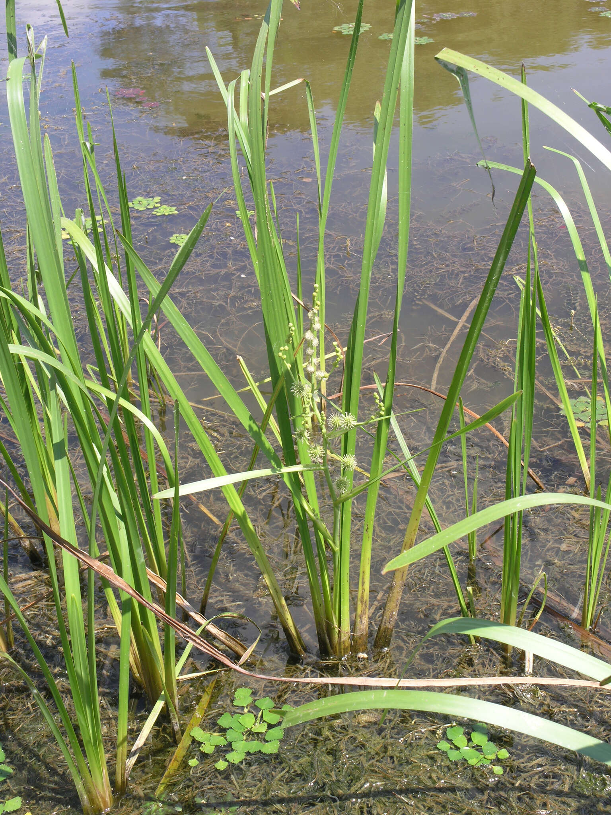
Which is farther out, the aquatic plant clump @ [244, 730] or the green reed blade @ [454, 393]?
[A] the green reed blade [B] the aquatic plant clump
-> [B] the aquatic plant clump
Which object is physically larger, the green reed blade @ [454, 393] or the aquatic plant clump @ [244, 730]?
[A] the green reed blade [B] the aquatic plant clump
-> [A] the green reed blade
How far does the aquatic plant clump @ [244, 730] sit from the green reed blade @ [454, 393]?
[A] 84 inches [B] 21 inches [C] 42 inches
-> [B] 21 inches
